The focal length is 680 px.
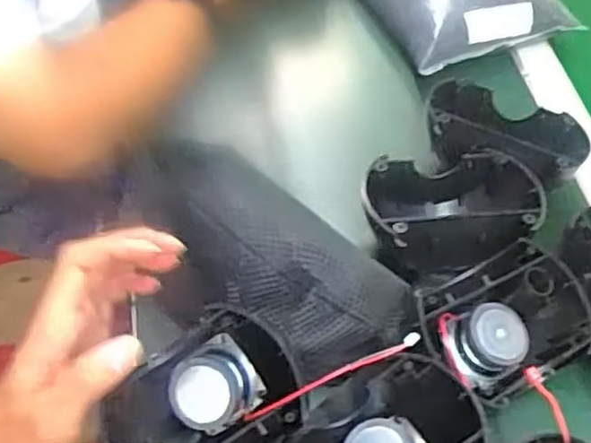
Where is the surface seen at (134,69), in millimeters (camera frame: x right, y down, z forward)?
(-144, -136, 602)

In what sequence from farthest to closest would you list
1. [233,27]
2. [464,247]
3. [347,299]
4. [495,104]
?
[233,27] → [495,104] → [464,247] → [347,299]

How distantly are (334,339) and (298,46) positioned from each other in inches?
15.22

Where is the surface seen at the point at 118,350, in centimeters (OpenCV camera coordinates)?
(-9.3, 6.8, 35.7)

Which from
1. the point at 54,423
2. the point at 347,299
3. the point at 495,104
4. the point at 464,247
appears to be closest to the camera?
the point at 54,423

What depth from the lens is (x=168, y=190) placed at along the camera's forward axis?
17.66 inches

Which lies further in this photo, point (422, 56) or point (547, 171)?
point (422, 56)

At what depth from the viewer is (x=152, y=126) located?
0.606 metres

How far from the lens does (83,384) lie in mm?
351

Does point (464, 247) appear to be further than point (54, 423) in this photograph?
Yes

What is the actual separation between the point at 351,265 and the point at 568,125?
0.830ft

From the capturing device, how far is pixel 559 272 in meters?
0.481

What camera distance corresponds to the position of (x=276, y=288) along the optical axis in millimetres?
436

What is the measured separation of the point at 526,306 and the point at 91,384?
31.3 cm

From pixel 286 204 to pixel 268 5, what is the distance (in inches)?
13.94

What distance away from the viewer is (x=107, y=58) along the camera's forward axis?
0.590 m

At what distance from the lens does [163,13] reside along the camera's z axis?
0.623 metres

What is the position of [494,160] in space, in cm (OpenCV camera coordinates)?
(15.9, -4.8, 53.9)

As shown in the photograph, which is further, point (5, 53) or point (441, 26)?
point (441, 26)

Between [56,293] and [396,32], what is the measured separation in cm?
44.9

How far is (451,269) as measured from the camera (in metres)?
0.533

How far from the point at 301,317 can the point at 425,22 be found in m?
0.359

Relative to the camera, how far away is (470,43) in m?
0.659
